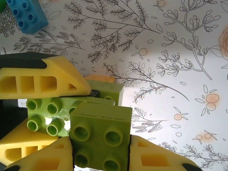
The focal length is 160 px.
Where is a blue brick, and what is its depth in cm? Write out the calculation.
Location: (23, 12)
Opposite edges: (12, 13), (37, 0)
Size in the image = √((37 − 12)² + (13 − 0)²) = 28 px
Real size ≈ 3.6 cm
Depth = focal length × real size ÷ size in the image = 160 × 3.6 ÷ 28 = 20.6 cm
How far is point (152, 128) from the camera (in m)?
0.204
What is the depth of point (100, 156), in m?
0.083
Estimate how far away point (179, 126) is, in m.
0.194
